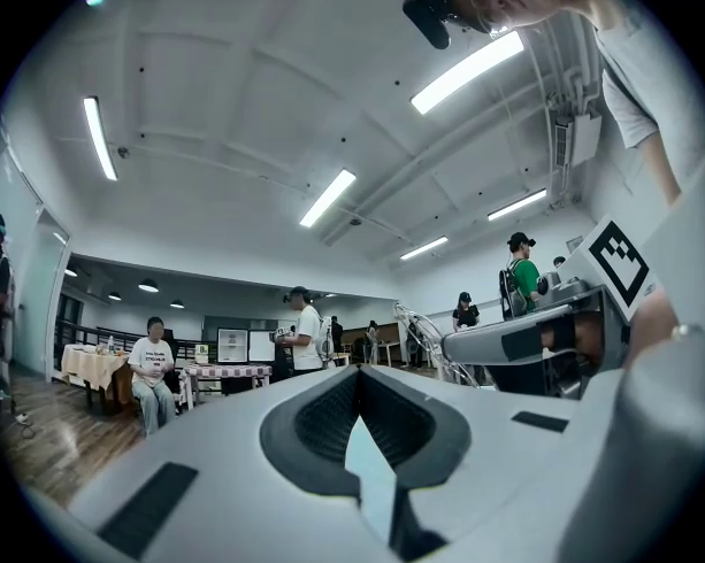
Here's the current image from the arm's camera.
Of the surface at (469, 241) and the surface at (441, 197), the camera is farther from the surface at (469, 241).
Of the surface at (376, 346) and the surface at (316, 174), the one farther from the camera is the surface at (376, 346).
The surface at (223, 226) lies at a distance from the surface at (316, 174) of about 200 cm.
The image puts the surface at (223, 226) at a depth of 278 cm.
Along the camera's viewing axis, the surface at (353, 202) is 322 cm out.
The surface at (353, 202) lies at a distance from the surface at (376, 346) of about 413 cm.
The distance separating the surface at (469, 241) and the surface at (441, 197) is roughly 188 cm.
